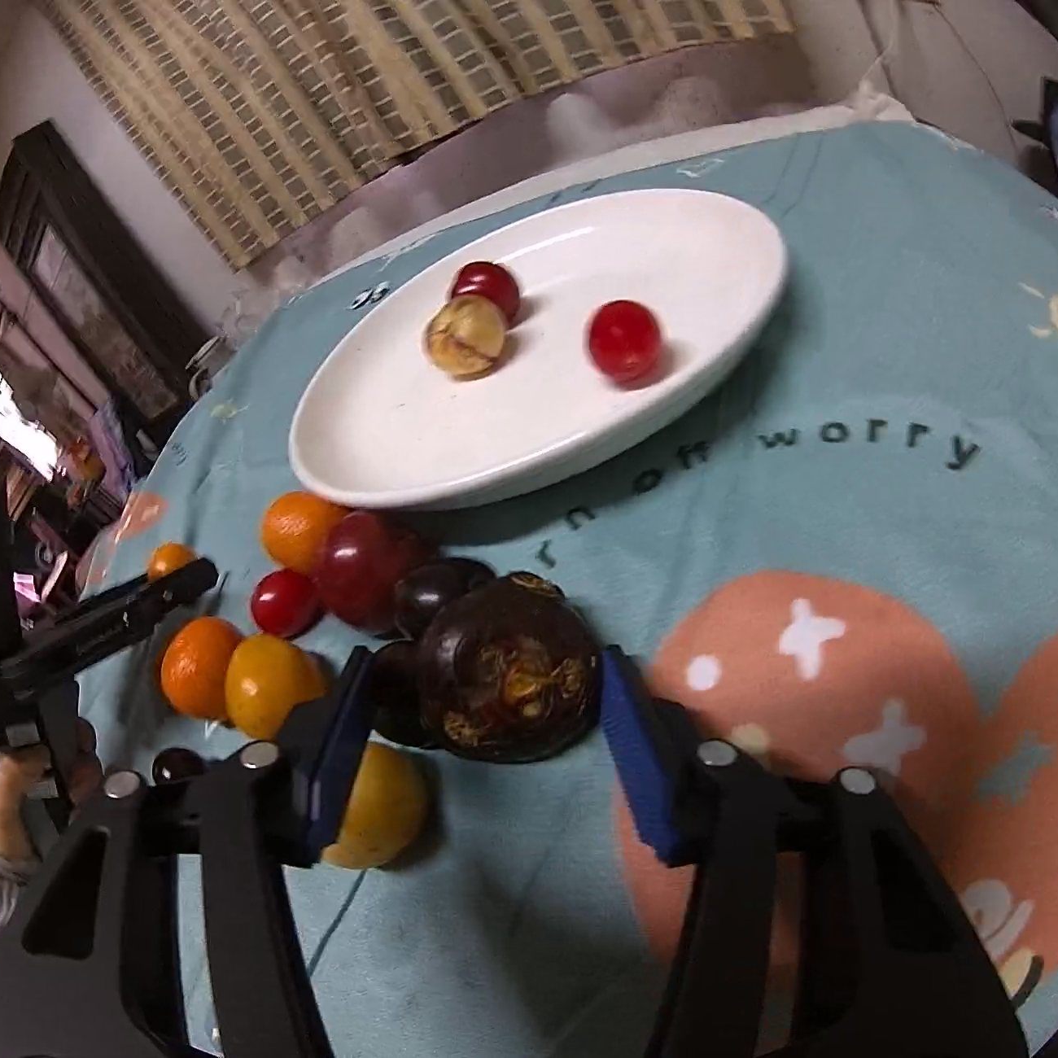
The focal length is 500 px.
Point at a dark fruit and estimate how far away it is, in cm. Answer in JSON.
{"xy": [508, 681], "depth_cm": 10.2}
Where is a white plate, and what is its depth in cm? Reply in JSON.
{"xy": [386, 431], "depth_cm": 24.8}
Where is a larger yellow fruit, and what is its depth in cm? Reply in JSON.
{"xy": [386, 813], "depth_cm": 10.7}
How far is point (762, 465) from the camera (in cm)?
13.3
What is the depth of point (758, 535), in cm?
12.1
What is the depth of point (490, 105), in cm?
66.1
